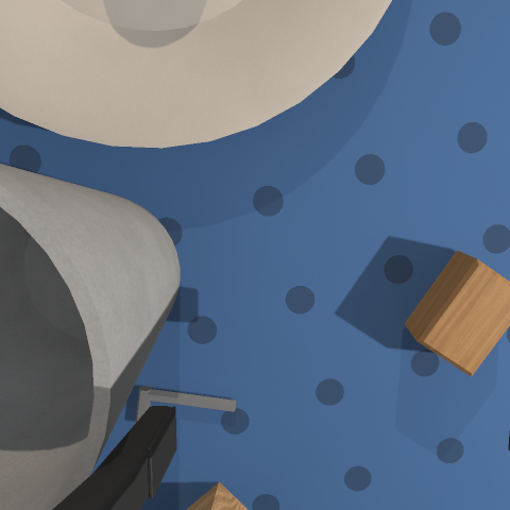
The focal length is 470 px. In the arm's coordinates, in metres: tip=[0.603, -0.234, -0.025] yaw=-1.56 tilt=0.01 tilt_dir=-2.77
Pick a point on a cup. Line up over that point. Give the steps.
Cup: at (48, 327)
Going straight down, the gripper lands at: (328, 335)
Offset right in the image: about -0.107 m
Offset up in the image: about 0.004 m
Image right, in the arm's axes = (cos(yaw), sin(yaw)) = (cos(-1.56), sin(-1.56)) = (0.011, -1.000)
Image up, in the arm's axes = (-sin(yaw), cos(yaw)) = (1.000, 0.011)
Move = offset right * image right + offset up * image up = -0.107 * (0.011, -1.000) + 0.004 * (1.000, 0.011) = (0.003, 0.107) m
Goal = tip + move = (0.603, -0.234) + (0.003, 0.107) = (0.606, -0.127) m
Distance to move = sqrt(0.003^2 + 0.107^2) = 0.107 m
Lined up already (within 0.02 m)? 0.107 >= 0.02, so no
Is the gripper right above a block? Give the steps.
Block: at (465, 312)
Going straight down, the gripper lands at: (328, 335)
Offset right in the image: about 0.046 m
Offset up in the image: about 0.017 m
Image right, in the arm's axes = (cos(yaw), sin(yaw)) = (cos(-1.56), sin(-1.56)) = (0.011, -1.000)
Image up, in the arm's axes = (-sin(yaw), cos(yaw)) = (1.000, 0.011)
Move = offset right * image right + offset up * image up = 0.046 * (0.011, -1.000) + 0.017 * (1.000, 0.011) = (0.018, -0.046) m
Goal = tip + move = (0.603, -0.234) + (0.018, -0.046) = (0.621, -0.280) m
Distance to move = sqrt(0.018^2 + (-0.046)^2) = 0.049 m
Lined up (within 0.02 m)? 0.049 >= 0.02, so no
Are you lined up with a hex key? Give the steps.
Hex key: at (180, 400)
Going straight down, the gripper lands at: (328, 335)
Offset right in the image: about -0.059 m
Offset up in the image: about -0.026 m
Image right, in the arm's axes = (cos(yaw), sin(yaw)) = (cos(-1.56), sin(-1.56)) = (0.011, -1.000)
Image up, in the arm's axes = (-sin(yaw), cos(yaw)) = (1.000, 0.011)
Move = offset right * image right + offset up * image up = -0.059 * (0.011, -1.000) + (-0.026) * (1.000, 0.011) = (-0.027, 0.059) m
Goal = tip + move = (0.603, -0.234) + (-0.027, 0.059) = (0.576, -0.175) m
Distance to move = sqrt((-0.027)^2 + 0.059^2) = 0.065 m
Lined up (within 0.02 m)? 0.065 >= 0.02, so no
